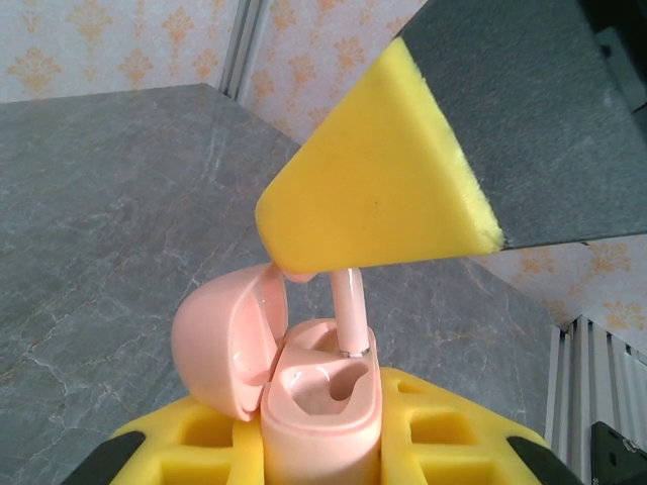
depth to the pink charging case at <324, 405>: 71 millimetres
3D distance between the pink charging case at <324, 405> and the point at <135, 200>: 418 millimetres
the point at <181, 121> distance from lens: 595 millimetres
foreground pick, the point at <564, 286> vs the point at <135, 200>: the point at <135, 200>
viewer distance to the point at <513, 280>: 643 millimetres
